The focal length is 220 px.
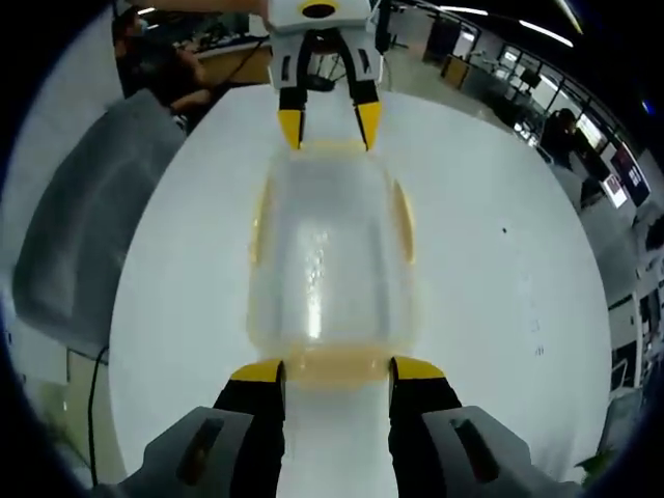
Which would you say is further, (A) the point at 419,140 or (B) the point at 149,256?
(A) the point at 419,140

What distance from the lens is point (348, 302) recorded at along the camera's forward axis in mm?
181

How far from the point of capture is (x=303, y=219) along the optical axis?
0.217 meters

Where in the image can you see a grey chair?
[78, 234]

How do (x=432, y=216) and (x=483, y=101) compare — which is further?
(x=483, y=101)

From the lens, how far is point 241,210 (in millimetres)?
257

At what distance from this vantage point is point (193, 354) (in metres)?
0.173

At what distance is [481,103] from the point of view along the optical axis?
9.705 feet

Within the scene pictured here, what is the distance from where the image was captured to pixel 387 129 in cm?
38.1

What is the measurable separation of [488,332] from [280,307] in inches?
9.61

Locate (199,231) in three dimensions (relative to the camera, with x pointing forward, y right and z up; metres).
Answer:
(0.236, -0.170, 0.029)

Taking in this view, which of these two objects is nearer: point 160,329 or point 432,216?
point 160,329

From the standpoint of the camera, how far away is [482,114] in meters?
2.609

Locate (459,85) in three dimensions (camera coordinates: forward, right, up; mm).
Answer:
(2898, 2511, 3441)

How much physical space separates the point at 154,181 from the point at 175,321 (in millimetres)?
301

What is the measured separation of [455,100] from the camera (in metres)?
2.631

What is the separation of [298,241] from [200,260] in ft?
0.402

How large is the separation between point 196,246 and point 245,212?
75 millimetres
